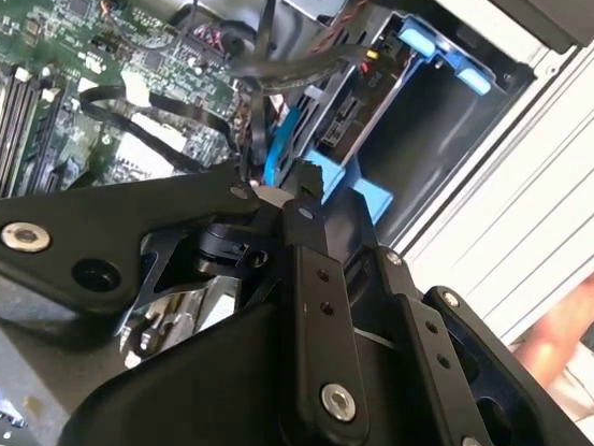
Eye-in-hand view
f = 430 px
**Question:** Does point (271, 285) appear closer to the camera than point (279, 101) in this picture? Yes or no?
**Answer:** yes

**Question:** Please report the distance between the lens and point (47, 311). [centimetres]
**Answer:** 6.3

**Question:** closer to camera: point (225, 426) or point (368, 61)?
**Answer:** point (225, 426)

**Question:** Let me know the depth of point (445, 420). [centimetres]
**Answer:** 6.8

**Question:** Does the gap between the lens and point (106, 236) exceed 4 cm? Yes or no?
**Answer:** yes

